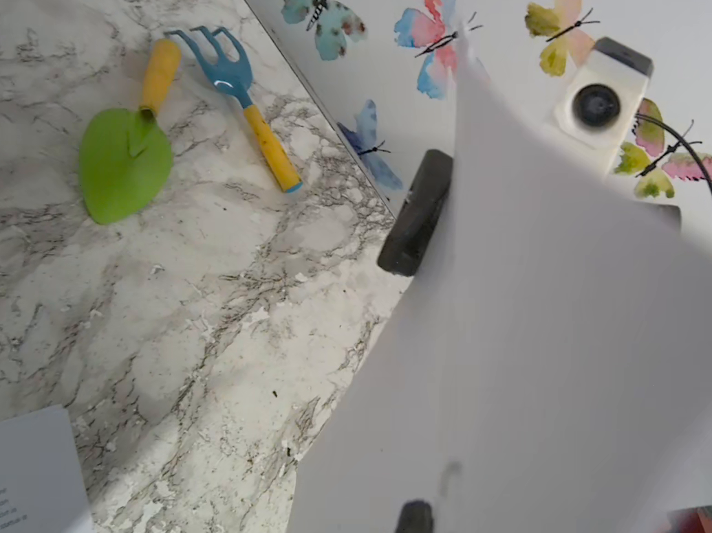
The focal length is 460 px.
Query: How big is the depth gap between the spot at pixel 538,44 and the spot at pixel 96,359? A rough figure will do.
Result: 19 centimeters.
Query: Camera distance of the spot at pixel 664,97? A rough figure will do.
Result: 53 centimeters.
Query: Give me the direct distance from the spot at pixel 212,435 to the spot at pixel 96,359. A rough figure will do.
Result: 11 centimeters.
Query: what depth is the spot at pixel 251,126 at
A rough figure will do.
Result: 57 centimeters.
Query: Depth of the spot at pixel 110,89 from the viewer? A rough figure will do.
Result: 49 centimeters.
